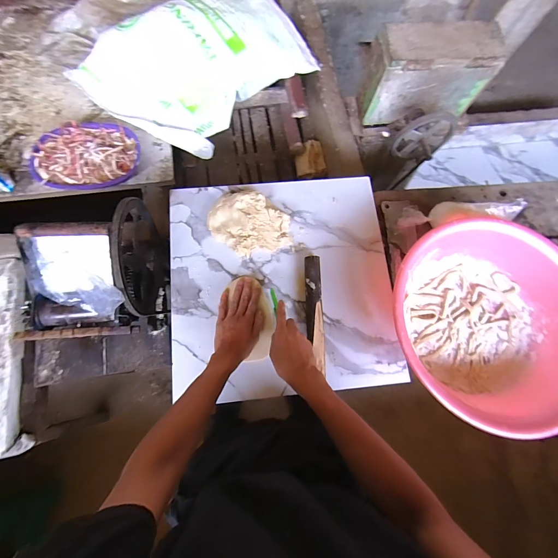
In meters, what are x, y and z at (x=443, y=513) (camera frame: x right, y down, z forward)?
(0.193, 0.275, 0.357)

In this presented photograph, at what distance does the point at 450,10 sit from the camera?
148.7cm

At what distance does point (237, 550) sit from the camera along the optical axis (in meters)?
0.251

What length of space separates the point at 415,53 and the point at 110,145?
893mm

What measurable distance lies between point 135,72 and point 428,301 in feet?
3.415

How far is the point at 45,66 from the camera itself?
3.448 ft

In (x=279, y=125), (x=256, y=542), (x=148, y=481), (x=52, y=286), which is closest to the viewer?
(x=256, y=542)

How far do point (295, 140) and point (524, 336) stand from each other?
966 millimetres

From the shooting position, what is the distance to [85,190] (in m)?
0.922

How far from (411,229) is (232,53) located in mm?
742

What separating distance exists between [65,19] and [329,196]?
1149mm

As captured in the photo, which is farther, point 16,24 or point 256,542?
point 16,24

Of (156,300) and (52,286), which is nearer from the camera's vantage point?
(52,286)

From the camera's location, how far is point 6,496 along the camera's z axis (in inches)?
52.21

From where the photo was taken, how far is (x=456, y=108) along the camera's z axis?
3.323ft

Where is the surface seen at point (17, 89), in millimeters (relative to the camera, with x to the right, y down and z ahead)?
(-876, -636, 1020)

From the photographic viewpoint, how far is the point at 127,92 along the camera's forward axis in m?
0.921

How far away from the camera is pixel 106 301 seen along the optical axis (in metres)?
0.565

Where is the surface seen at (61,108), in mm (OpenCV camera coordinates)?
(-727, -570, 1020)

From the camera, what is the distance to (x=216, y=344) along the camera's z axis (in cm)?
62.3

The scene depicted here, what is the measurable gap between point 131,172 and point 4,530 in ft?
5.280

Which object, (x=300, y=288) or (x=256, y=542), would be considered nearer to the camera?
(x=256, y=542)

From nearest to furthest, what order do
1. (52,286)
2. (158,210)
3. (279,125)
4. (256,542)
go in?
(256,542) < (52,286) < (158,210) < (279,125)
